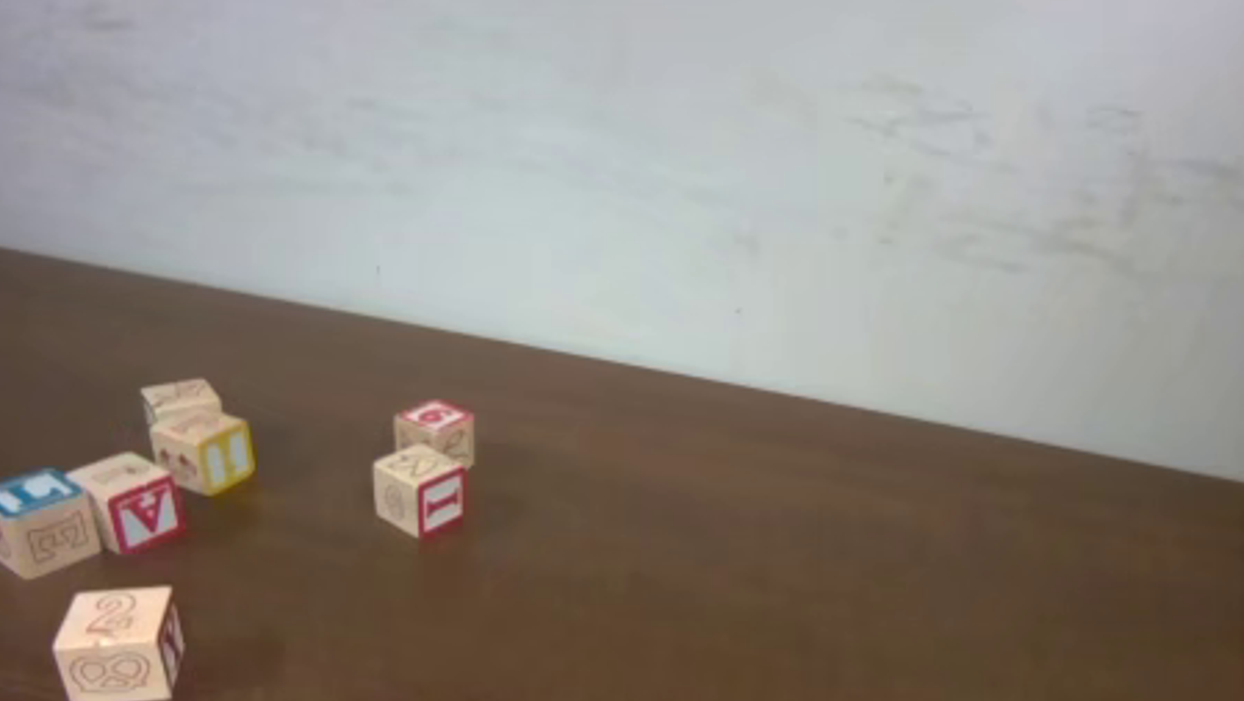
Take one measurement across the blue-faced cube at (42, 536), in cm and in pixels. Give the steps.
Physical size ≈ 4.1 cm
Opposite edges: (22, 475), (54, 570)
Size in pixels = √((54 - 22)² + (570 - 475)²) = 100 px
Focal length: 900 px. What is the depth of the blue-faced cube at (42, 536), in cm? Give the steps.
Depth = focal length × physical size / size in pixels = 900 × 4.1 / 100 = 36.9 cm
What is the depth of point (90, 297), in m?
0.628
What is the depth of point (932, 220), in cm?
56.7
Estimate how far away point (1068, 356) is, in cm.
59.2
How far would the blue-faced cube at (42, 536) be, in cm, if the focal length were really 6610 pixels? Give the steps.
Depth = focal length × physical size / size in pixels = 6610 × 4.1 / 100 = 271.0 cm
